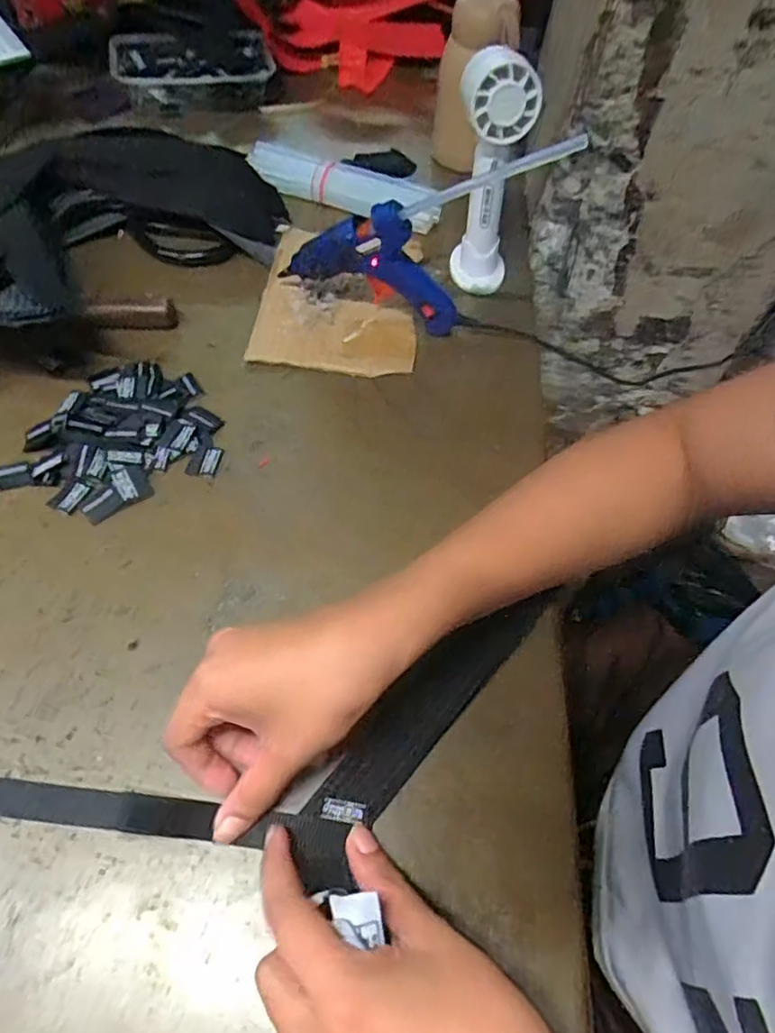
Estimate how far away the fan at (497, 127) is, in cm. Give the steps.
Endpoints: (502, 45), (486, 296)
Real size ≈ 19.8 cm
Size in the image = sqrt((502 - 486)^2 + (296 - 45)^2) = 252 px
Focal length ≈ 610 px
Distance from the camera = focal length * real size / size in the image = 610 * 19.8 / 252 = 47.9 cm
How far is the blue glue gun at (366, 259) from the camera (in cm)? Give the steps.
Endpoints: (291, 257), (458, 325)
Real size ≈ 13.5 cm
Size in the image = sqrt((458 - 291)^2 + (325 - 257)^2) = 180 px
Distance from the camera = focal length * real size / size in the image = 610 * 13.5 / 180 = 45.8 cm
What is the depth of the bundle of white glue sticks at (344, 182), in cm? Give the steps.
Endpoints: (248, 159), (440, 215)
Real size ≈ 18.8 cm
Size in the image = sqrt((440 - 248)^2 + (215 - 159)^2) = 200 px
Distance from the camera = focal length * real size / size in the image = 610 * 18.8 / 200 = 57.3 cm
